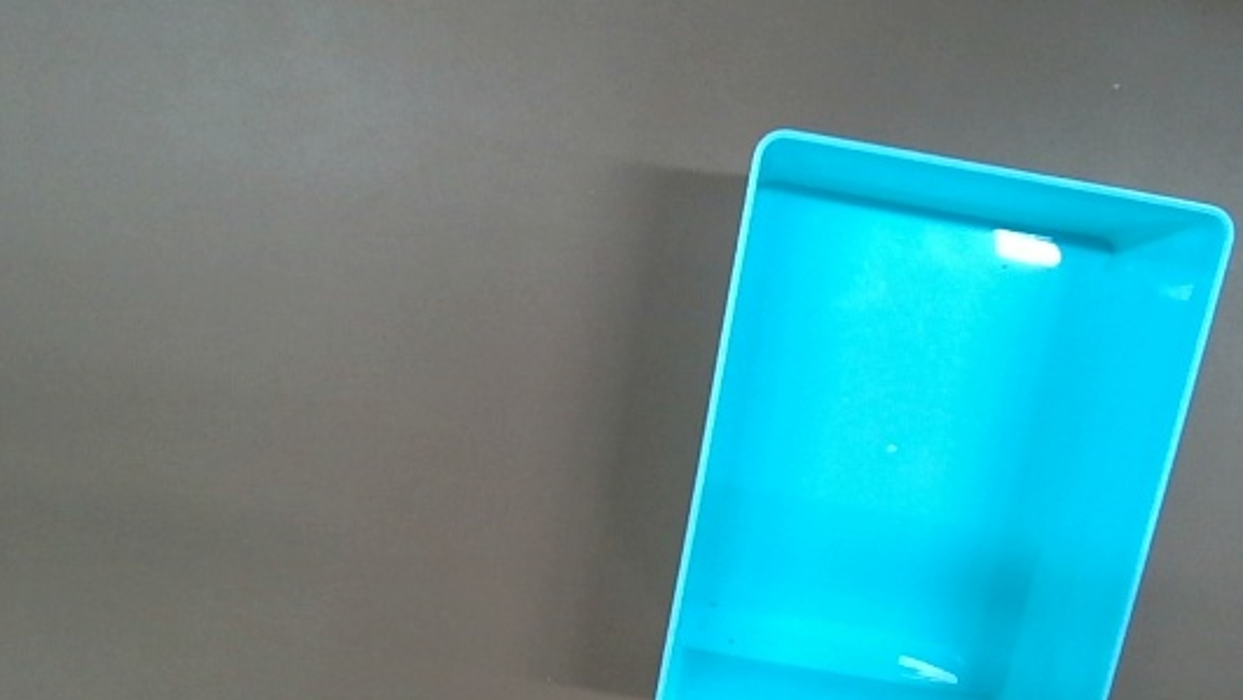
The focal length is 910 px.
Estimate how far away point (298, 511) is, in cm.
57.9
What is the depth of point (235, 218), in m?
0.55
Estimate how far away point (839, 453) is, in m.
0.57
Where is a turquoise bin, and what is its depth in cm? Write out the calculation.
Position in the image: (963, 345)
Endpoints: (707, 427), (1156, 508)
Size in the image = √((1156 − 707)² + (508 − 427)²) = 456 px
Actual size ≈ 25.3 cm
Distance from the camera = focal length × actual size ÷ size in the image = 910 × 25.3 ÷ 456 = 50.5 cm
